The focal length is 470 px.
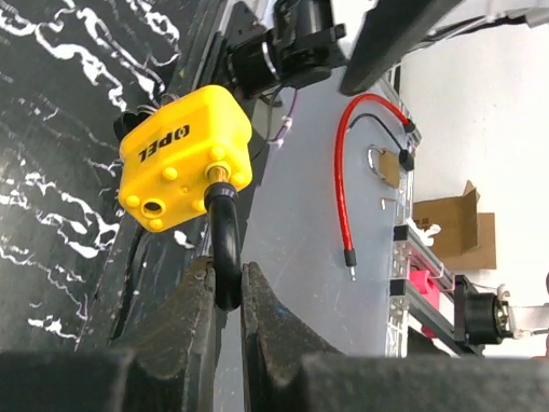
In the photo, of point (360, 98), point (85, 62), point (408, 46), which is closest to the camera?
point (408, 46)

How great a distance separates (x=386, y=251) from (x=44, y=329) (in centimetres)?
63.3

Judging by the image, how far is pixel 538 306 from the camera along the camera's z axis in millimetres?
1005

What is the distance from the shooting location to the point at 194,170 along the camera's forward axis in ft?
0.494

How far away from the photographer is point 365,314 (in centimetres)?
74.4

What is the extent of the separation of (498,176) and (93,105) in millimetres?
2494

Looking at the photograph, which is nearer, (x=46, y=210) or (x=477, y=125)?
(x=46, y=210)

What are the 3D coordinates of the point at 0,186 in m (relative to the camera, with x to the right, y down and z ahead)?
(-0.197, -0.014, 0.318)

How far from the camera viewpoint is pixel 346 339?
685 millimetres

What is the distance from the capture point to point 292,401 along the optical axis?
40 millimetres

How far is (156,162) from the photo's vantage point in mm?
149

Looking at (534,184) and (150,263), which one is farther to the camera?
(534,184)

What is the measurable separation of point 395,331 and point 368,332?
0.108 meters

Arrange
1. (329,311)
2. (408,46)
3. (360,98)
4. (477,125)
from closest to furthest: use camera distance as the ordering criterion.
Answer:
(408,46), (329,311), (360,98), (477,125)

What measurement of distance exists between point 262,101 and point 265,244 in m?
0.180

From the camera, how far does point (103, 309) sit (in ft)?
1.225

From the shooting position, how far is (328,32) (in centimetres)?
45.2

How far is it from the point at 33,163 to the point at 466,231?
2.168m

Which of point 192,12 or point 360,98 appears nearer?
point 192,12

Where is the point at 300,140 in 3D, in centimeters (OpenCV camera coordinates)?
(3.5, -9.2, 66.6)

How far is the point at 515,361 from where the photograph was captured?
0.114 feet

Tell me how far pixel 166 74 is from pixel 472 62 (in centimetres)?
286.6

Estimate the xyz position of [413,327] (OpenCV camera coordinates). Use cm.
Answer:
(26.8, 23.6, 92.6)
